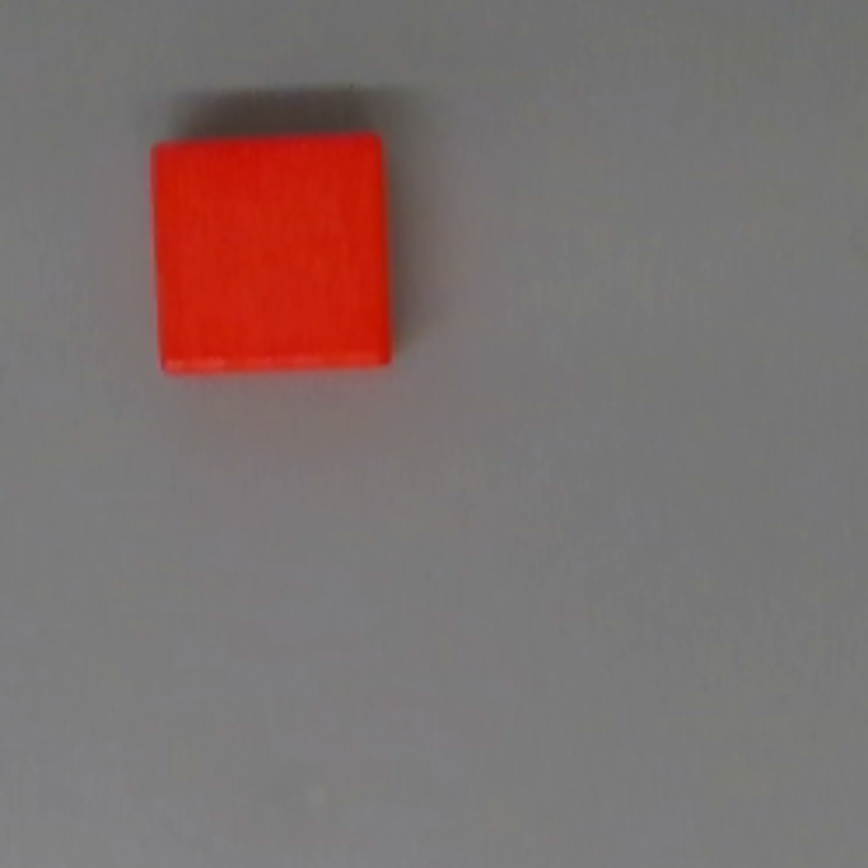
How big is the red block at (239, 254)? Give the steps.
Actual span ≈ 4.4 cm
Opposite edges: (155, 259), (386, 248)
Span in the image = √((386 - 155)² + (259 - 248)²) = 231 px
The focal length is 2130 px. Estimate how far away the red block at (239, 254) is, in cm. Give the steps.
Distance from the camera = focal length × actual span / span in the image = 2130 × 4.4 / 231 = 40.6 cm
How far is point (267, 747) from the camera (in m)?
0.433
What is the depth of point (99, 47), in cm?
42.8
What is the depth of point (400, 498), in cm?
43.3
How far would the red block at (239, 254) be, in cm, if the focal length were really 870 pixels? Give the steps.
Distance from the camera = focal length × actual span / span in the image = 870 × 4.4 / 231 = 16.6 cm
